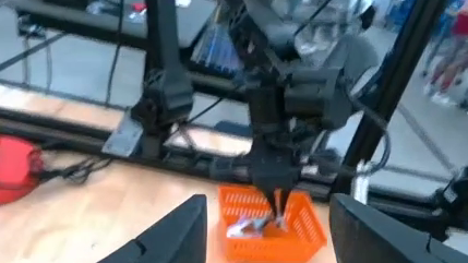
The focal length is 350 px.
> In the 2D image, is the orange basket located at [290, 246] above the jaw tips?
no
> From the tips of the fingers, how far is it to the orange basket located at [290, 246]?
approximately 409 millimeters
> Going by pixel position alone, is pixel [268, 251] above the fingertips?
no
